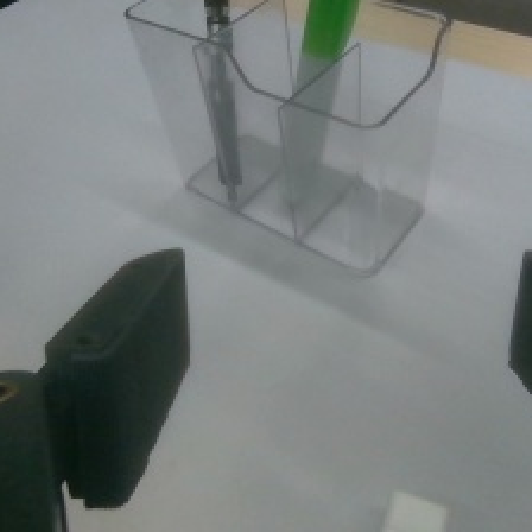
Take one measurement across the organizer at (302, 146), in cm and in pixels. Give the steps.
Real size: about 13.4 cm
Opposite edges: (154, 90), (432, 150)
Apparent size = sqrt((432 - 154)^2 + (150 - 90)^2) = 284 px
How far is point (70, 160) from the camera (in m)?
0.323
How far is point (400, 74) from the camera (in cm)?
22.7
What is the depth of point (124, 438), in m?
0.068
